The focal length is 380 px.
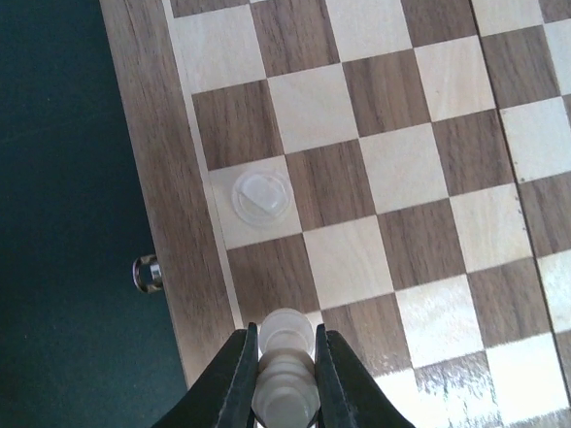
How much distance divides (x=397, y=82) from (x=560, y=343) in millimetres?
122

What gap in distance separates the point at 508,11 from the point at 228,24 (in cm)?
11.3

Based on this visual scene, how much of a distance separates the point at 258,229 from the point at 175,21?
3.41 inches

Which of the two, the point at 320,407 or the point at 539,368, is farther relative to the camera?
the point at 539,368

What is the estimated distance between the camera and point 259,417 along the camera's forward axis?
0.270ft

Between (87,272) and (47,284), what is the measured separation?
1.8 centimetres

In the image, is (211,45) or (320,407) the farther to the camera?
(211,45)

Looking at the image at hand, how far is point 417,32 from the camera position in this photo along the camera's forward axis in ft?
0.498

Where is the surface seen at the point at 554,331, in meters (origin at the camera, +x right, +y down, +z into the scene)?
(0.106, 0.047, 0.149)

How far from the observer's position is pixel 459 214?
149mm

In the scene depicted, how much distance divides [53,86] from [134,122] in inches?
2.15

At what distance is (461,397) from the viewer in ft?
0.477

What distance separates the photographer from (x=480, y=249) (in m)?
0.149

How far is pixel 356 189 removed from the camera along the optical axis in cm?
14.8

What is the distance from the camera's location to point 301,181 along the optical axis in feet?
0.482

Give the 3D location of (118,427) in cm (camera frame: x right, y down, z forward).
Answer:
(-7.1, 9.2, 16.1)

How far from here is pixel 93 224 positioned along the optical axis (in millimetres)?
165

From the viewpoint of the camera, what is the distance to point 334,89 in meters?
0.149

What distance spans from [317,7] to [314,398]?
0.140m

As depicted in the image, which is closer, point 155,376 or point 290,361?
point 290,361

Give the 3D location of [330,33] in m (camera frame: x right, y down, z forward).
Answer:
(0.018, -0.071, 0.150)
